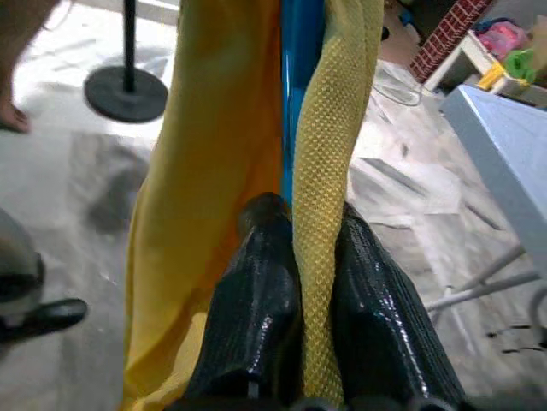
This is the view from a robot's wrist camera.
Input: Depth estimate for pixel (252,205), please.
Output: I'd estimate 0.078 metres.
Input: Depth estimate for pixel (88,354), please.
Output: I'd estimate 0.773 metres.
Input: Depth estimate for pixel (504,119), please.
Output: I'd estimate 0.542 metres.
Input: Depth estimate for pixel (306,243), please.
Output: I'd estimate 0.061 metres.
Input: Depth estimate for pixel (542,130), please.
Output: I'd estimate 0.580 metres.
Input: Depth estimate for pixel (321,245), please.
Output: I'd estimate 0.061 metres.
